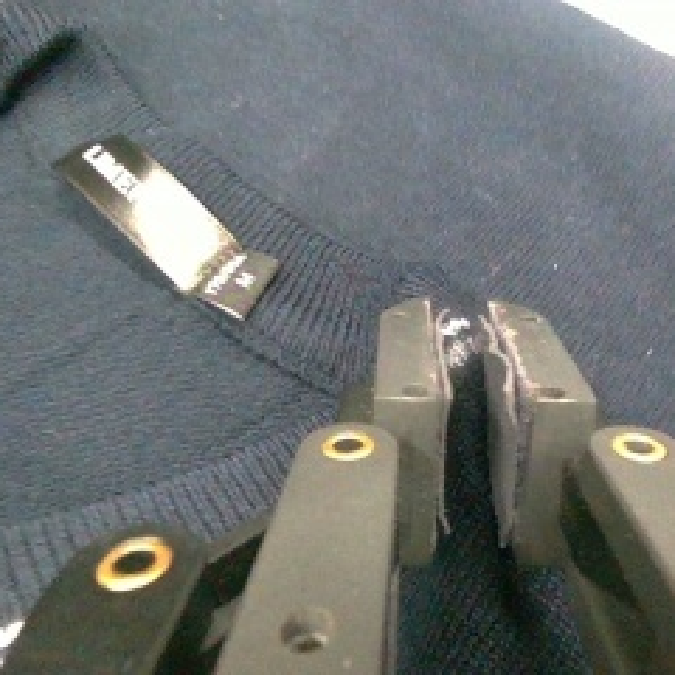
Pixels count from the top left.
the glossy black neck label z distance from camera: 130 millimeters
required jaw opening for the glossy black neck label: 18 millimeters
